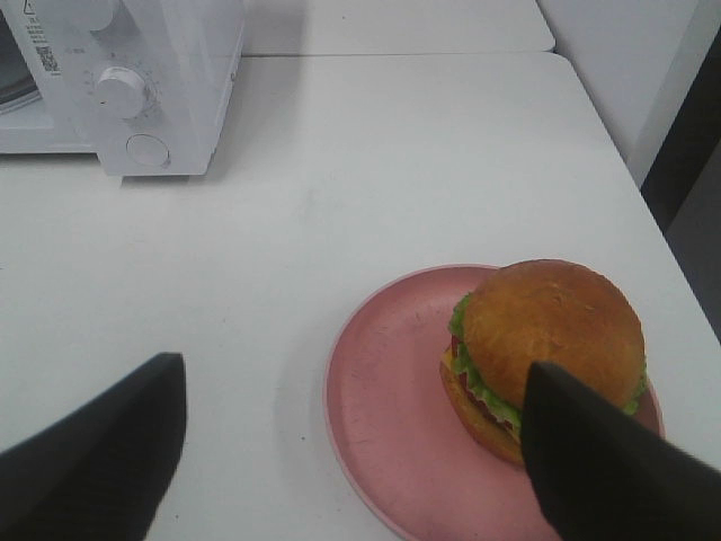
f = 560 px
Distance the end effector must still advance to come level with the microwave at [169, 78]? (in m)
About 0.374 meters.
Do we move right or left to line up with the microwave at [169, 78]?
Left.
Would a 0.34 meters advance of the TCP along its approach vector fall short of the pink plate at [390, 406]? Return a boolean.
False
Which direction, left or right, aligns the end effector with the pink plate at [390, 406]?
Right.
